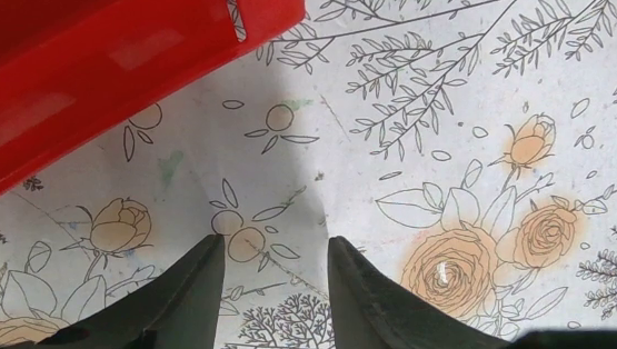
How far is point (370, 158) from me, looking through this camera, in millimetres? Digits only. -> 156
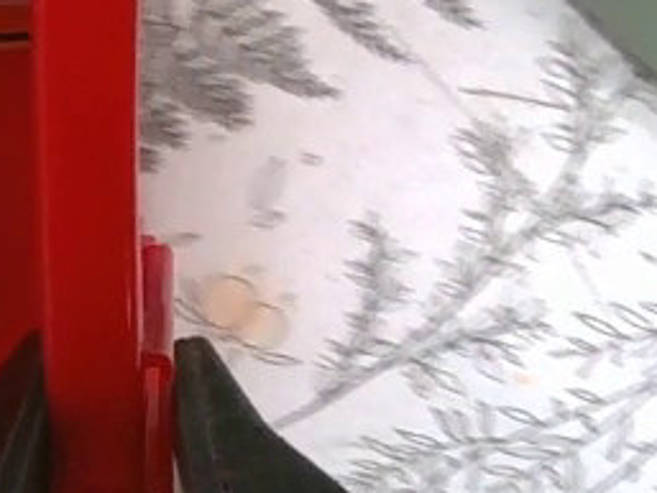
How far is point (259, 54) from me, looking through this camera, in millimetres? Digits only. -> 183
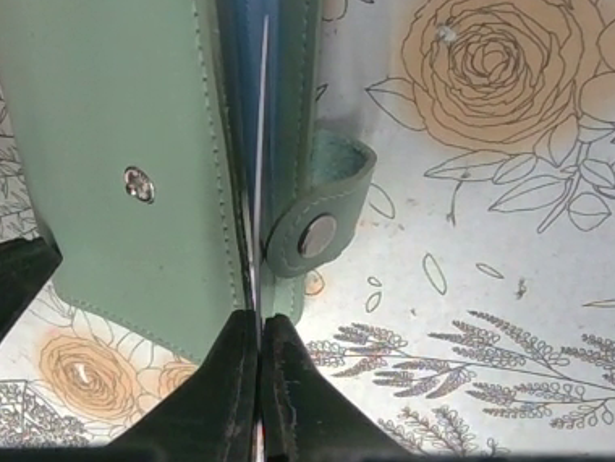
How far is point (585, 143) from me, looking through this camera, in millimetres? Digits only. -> 156
